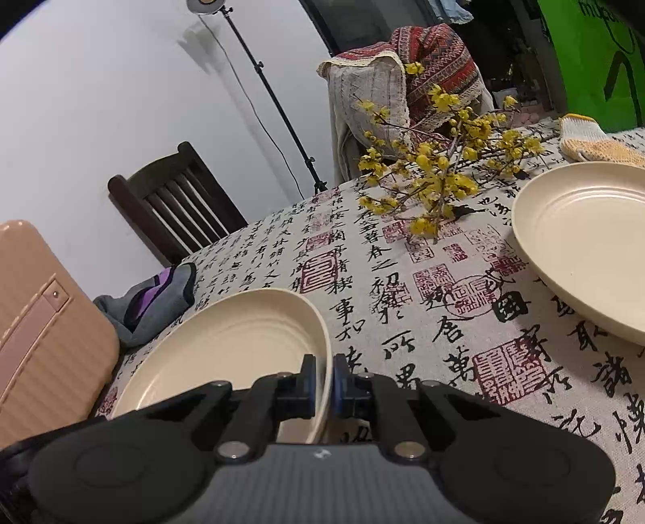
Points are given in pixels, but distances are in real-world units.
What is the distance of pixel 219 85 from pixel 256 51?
0.927 feet

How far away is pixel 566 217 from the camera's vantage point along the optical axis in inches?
6.70

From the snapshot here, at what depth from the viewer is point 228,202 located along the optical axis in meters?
0.923

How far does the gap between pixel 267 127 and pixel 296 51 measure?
46.8 centimetres

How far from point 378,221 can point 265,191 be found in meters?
1.269

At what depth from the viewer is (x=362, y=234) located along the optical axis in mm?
291

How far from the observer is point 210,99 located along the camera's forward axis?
1137mm

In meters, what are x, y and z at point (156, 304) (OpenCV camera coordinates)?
(-0.223, 0.018, 0.358)

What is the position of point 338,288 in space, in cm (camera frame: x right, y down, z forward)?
(1.2, -0.2, 23.8)

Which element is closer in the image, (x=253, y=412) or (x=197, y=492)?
(x=197, y=492)

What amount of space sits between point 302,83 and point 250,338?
5.034 feet

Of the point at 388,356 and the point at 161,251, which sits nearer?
the point at 388,356

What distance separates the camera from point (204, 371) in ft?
0.654

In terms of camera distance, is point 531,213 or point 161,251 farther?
point 161,251

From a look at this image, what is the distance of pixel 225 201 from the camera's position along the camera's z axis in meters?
0.912

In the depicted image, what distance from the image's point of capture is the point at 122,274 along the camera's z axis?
1.733 feet

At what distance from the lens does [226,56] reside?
1.095m

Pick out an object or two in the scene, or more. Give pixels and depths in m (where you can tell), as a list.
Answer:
- glove (592, 136)
- chair (177, 201): 0.723 m
- round cream plate (225, 347): 0.208 m
